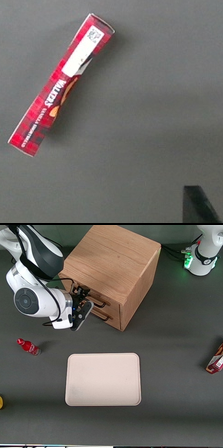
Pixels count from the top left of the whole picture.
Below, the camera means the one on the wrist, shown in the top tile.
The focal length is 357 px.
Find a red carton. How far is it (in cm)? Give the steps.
Location: (60, 84)
Edge pixels: (19, 150), (103, 20)
Size in pixels = √((103 - 19)² + (150 - 20)²) = 155 px
True size ≈ 21.9 cm
Distance from the camera = focal length · true size / size in pixels = 357 · 21.9 / 155 = 50.4 cm
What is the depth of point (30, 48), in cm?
55.9
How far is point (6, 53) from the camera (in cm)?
56.1
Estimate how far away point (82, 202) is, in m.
0.603
